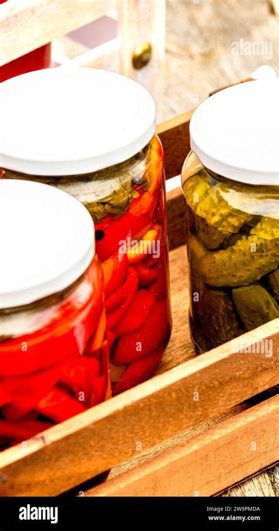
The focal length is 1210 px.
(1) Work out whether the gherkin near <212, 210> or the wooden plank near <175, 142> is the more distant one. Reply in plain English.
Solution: The wooden plank lies farther out.
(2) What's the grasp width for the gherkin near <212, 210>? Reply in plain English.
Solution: The gherkin near <212, 210>: about 0.8 in.
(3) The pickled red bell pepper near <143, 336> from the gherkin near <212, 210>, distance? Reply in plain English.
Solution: ~3.2 in
